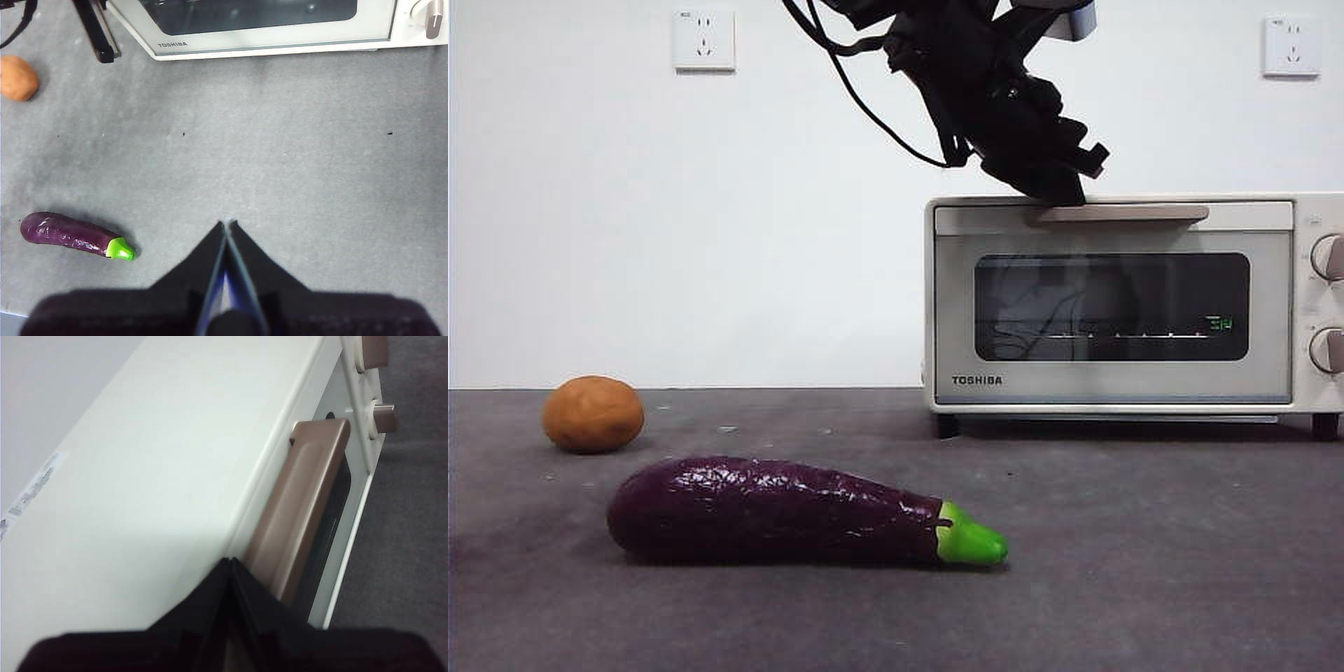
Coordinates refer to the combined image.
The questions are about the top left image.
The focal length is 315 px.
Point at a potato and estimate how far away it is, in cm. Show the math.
Pixel: (18, 77)
Endpoints: (20, 57), (20, 101)
Size in the image = 101 - 57 = 44 px
Real size ≈ 7.2 cm
Depth = focal length × real size / size in the image = 315 × 7.2 / 44 = 51.5 cm
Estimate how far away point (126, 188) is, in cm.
42.3
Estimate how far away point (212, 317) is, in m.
0.086
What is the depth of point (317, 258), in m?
0.327
